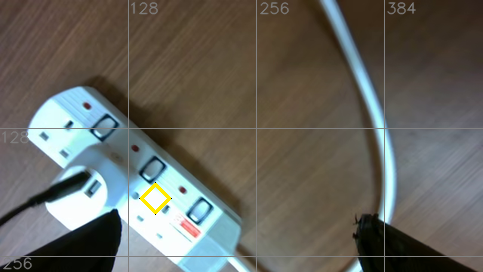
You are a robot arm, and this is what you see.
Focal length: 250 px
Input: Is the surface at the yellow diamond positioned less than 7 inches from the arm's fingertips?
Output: yes
